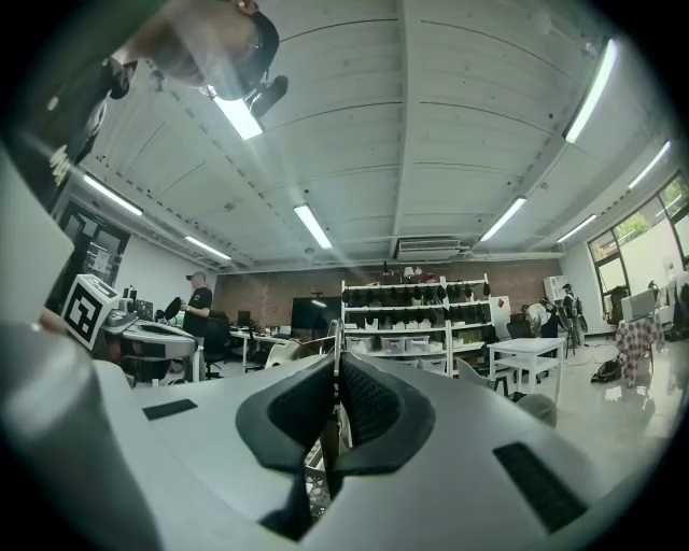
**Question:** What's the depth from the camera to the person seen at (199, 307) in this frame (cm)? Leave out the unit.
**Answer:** 166.9

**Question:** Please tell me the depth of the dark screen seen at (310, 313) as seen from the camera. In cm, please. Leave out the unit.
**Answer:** 353.5

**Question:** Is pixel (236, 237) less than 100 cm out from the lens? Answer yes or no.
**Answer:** No.

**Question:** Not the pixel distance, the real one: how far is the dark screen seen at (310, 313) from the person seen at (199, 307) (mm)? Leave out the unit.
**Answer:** 2219

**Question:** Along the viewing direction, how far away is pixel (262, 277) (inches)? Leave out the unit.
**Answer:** 179.1

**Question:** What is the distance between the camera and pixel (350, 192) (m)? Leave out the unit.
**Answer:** 2.168

